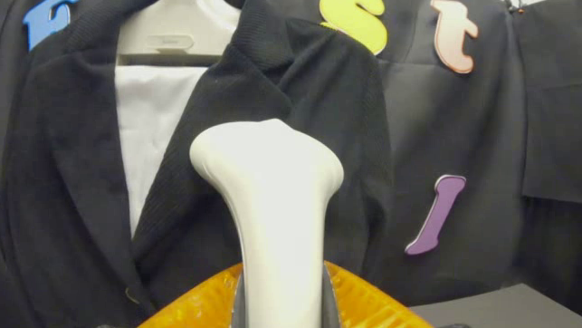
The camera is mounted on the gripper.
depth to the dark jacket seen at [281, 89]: 22.6 cm
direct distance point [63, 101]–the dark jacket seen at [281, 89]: 18.6 cm
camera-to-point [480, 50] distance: 73.5 cm
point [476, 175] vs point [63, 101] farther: Point [476, 175]
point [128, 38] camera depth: 22.3 cm
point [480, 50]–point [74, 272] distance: 111.9 cm
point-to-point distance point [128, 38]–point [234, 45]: 11.4 cm
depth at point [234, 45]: 21.8 cm
